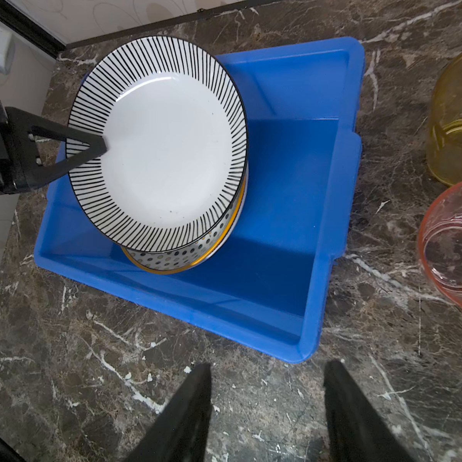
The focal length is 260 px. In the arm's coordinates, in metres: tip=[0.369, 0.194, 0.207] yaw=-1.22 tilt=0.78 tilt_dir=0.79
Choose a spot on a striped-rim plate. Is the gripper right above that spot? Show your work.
Striped-rim plate: pixel (163, 143)
Spot straight below the gripper: (319, 334)
Gap right in the image ≈ -0.170 m
Gap up in the image ≈ 0.181 m
Image right, in the arm's axes = (cos(yaw), sin(yaw)) = (cos(-1.22), sin(-1.22)) = (0.344, -0.939)
Image up, in the arm's axes = (-sin(yaw), cos(yaw)) = (0.939, 0.344)
Move = gap right * image right + gap up * image up = -0.170 * (0.344, -0.939) + 0.181 * (0.939, 0.344) = (0.111, 0.222) m
Target = tip + move = (0.369, 0.194) + (0.111, 0.222) = (0.480, 0.416) m
Length of the move = sqrt(0.111^2 + 0.222^2) = 0.248 m
Lined up (within 0.02 m)? 0.248 >= 0.02, so no
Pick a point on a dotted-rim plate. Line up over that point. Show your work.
Dotted-rim plate: pixel (175, 259)
Spot straight below the gripper: (319, 334)
Gap right in the image ≈ -0.172 m
Gap up in the image ≈ 0.062 m
Image right, in the arm's axes = (cos(yaw), sin(yaw)) = (cos(-1.22), sin(-1.22)) = (0.344, -0.939)
Image up, in the arm's axes = (-sin(yaw), cos(yaw)) = (0.939, 0.344)
Move = gap right * image right + gap up * image up = -0.172 * (0.344, -0.939) + 0.062 * (0.939, 0.344) = (-0.001, 0.183) m
Target = tip + move = (0.369, 0.194) + (-0.001, 0.183) = (0.368, 0.377) m
Length of the move = sqrt((-0.001)^2 + 0.183^2) = 0.183 m
Already lined up (within 0.02 m)? 0.183 >= 0.02, so no
